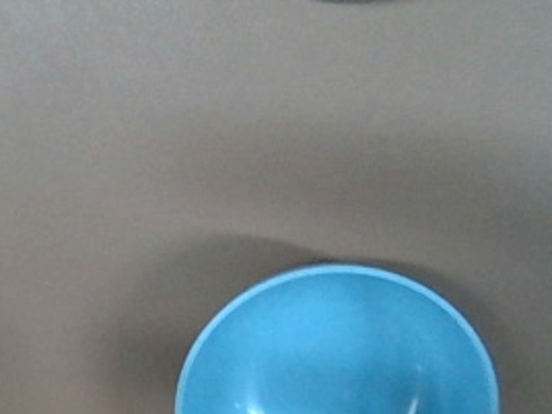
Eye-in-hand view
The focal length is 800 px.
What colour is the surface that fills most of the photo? Greyish brown
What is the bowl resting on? A plain, flat surface
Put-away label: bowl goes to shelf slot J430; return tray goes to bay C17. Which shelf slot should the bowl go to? The bowl should go to shelf slot J430.
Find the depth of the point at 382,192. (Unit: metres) Looks like 0.375 m.
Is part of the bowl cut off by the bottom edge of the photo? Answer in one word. Yes
